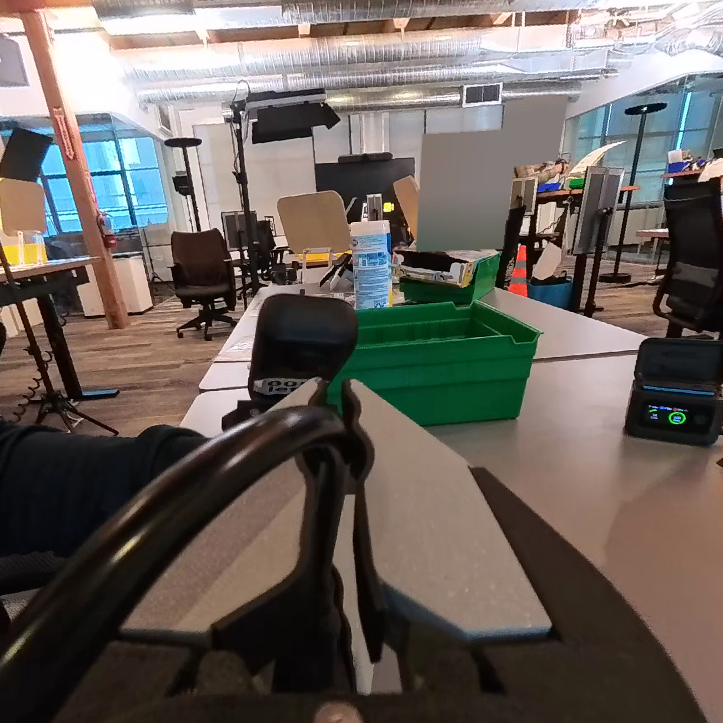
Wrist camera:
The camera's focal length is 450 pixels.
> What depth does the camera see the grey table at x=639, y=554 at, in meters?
The depth is 0.303 m.
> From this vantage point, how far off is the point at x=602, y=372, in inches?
Its depth is about 26.0 in.
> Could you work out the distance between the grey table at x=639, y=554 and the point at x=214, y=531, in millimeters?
They're about 332 mm apart.
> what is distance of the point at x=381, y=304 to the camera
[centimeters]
The camera is 101.7 cm from the point at x=381, y=304.
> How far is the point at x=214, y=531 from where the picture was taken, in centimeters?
7.5 cm from the camera.
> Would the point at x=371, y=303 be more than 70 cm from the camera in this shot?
Yep.
